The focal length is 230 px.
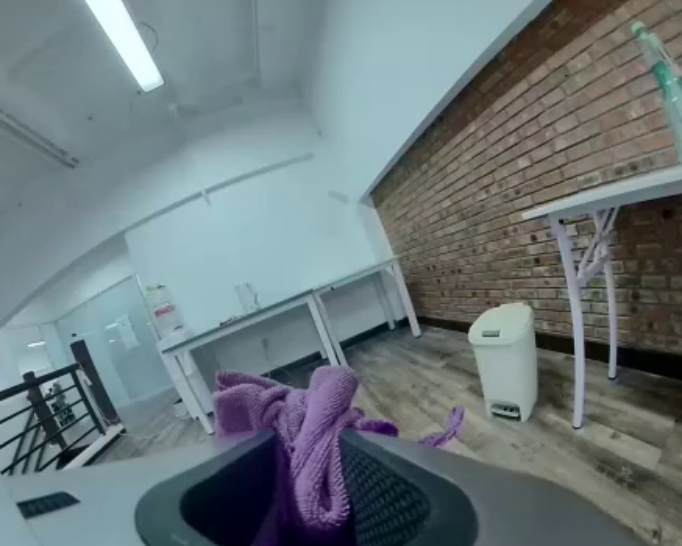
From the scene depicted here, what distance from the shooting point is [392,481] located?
0.199ft

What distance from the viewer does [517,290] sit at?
1.22m

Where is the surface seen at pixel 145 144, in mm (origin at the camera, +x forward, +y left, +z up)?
(2056, 2129, 1584)

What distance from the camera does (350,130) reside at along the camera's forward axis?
2.04 metres

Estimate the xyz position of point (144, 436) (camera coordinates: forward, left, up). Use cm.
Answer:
(148.9, 194.3, -156.4)

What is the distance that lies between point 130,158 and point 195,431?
2.99m

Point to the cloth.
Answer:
(303, 468)

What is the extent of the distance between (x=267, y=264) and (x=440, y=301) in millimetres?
1602

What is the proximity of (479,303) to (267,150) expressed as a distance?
244.1cm

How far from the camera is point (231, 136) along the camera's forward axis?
7.557 ft

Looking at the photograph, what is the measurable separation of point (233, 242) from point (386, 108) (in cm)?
171.8

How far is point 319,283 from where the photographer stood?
90.06 inches

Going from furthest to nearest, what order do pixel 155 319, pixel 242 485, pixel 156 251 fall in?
pixel 156 251 > pixel 155 319 > pixel 242 485

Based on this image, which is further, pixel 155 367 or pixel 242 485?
pixel 155 367

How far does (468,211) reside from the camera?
1.40 meters

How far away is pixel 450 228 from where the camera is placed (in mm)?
1601

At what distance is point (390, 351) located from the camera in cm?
190.9

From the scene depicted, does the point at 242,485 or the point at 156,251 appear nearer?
the point at 242,485
